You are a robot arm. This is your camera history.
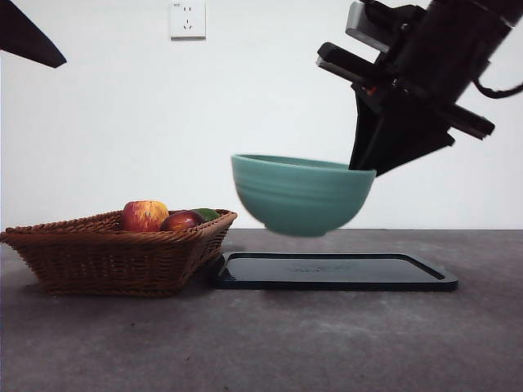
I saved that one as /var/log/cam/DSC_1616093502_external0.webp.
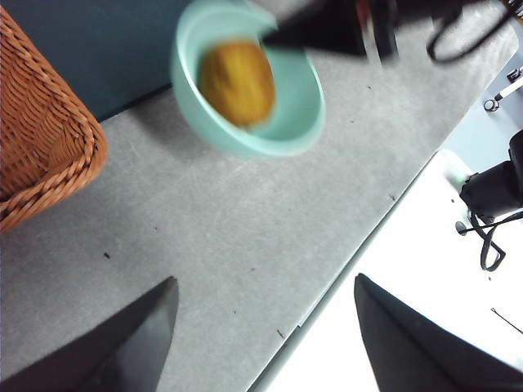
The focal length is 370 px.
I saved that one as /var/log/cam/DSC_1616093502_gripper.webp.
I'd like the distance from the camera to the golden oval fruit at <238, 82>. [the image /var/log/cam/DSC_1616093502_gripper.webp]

0.304 m from the camera.

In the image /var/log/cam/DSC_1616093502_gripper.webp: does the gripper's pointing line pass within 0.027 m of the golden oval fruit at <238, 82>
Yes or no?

no

